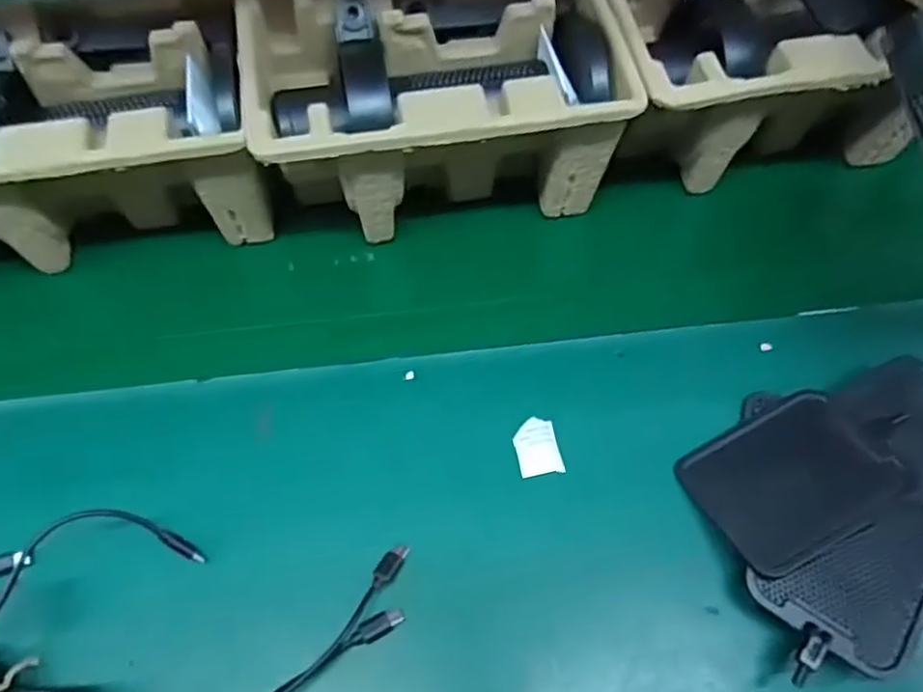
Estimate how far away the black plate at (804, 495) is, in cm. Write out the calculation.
Edges: (718, 528), (859, 434)
True span: about 9.2 cm
Span in the image = sqrt((859 - 718)^2 + (528 - 434)^2) = 169 px
Focal length: about 690 px
Depth = focal length * true span / span in the image = 690 * 9.2 / 169 = 37.6 cm
